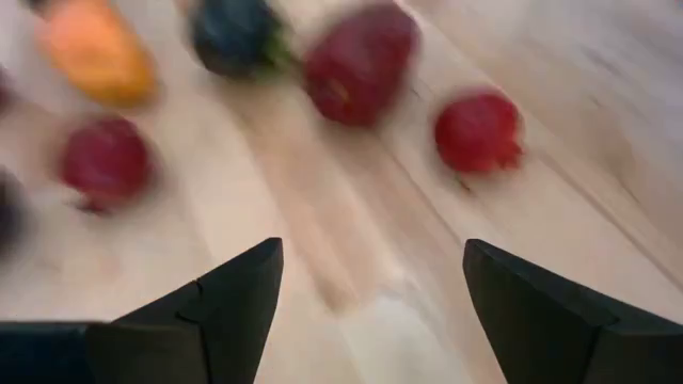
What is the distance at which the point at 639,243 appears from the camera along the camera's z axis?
0.597 feet

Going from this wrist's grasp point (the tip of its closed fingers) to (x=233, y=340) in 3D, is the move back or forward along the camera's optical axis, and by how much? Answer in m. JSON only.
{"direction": "back", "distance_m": 0.038}

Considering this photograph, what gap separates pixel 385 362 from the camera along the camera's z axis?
15.7cm

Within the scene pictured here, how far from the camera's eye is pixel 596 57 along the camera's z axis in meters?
0.256

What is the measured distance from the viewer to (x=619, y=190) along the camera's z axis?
0.198 m

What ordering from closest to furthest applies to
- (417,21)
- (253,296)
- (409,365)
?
1. (253,296)
2. (409,365)
3. (417,21)

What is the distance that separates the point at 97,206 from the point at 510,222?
0.227 metres

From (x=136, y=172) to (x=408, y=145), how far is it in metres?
0.157

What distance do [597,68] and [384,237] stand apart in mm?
207

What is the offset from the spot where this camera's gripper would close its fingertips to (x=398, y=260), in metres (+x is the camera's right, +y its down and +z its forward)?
(0.018, 0.016, 0.072)

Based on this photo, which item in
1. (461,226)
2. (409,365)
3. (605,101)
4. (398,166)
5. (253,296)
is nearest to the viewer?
(253,296)

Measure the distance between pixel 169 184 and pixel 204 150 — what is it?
0.030 m

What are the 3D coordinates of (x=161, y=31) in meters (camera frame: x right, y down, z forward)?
(-0.152, -0.137, 0.288)

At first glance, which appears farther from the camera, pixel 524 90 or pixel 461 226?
pixel 524 90

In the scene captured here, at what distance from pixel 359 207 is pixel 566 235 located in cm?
11.2

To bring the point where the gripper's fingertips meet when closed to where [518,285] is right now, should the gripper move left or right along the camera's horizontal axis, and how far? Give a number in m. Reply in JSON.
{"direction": "right", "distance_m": 0.029}

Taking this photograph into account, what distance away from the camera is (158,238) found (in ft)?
0.630

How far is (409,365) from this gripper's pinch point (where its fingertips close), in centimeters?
7.7

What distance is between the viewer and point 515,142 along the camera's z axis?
0.182 meters

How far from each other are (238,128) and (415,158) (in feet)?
0.384

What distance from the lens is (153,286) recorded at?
0.585 feet

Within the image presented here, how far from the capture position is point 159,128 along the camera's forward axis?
233mm

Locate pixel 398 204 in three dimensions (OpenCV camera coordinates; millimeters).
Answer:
(31, 5, 198)

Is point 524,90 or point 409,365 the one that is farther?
point 524,90

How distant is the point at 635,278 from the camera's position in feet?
0.566

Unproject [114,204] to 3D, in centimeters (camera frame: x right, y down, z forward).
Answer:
(-12.5, 0.5, 18.9)
